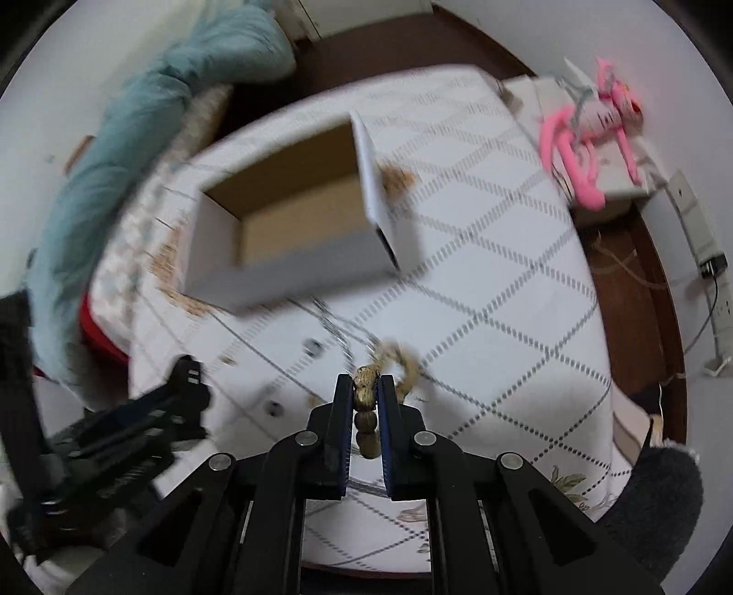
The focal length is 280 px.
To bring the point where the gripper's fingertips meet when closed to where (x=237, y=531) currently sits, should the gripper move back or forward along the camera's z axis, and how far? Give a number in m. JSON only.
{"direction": "back", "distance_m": 0.079}

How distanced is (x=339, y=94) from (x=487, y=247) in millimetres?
322

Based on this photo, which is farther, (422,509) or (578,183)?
(578,183)

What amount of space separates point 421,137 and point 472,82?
0.475ft

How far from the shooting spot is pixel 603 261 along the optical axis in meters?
0.533

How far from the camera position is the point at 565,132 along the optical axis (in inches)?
17.20

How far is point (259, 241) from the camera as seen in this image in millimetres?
289

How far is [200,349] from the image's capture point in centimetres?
28.2

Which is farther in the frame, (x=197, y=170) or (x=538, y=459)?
(x=197, y=170)

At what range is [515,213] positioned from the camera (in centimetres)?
21.2

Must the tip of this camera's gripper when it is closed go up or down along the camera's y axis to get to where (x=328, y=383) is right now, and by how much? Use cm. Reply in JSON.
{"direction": "down", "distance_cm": 2.3}

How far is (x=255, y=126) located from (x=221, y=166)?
0.090 m

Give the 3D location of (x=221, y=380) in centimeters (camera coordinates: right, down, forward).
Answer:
(-14.9, 7.2, 26.3)

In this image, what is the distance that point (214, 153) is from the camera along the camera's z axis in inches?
15.37

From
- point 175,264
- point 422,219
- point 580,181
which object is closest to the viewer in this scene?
point 422,219

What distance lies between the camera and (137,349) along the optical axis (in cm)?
33.1

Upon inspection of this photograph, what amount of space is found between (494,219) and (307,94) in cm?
137.5

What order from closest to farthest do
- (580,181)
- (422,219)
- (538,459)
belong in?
(538,459) < (422,219) < (580,181)

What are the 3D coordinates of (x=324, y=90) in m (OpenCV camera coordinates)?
(-0.196, -1.065, 1.046)

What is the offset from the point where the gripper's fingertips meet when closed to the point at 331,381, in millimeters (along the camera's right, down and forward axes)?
(-28, 21, 98)

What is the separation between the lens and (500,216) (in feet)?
0.708

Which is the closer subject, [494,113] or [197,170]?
[494,113]

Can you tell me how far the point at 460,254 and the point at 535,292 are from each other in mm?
70

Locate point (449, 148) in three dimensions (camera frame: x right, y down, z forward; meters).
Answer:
(0.087, -0.168, 0.248)

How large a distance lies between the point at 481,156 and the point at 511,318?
0.540ft

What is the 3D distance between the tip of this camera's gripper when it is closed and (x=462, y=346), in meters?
0.103

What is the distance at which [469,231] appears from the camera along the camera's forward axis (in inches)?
8.73
